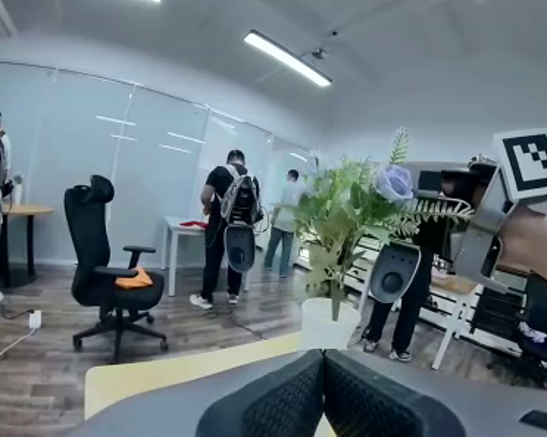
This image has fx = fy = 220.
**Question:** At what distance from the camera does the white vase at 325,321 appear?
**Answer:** 0.8 feet

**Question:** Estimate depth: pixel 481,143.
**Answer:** 7.2 feet

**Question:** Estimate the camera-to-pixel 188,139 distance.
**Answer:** 11.1 feet

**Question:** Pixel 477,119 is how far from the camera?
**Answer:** 7.3 feet

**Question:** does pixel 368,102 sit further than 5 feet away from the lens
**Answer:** Yep

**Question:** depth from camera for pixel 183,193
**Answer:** 11.3 feet

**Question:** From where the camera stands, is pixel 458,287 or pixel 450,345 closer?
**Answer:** Pixel 458,287

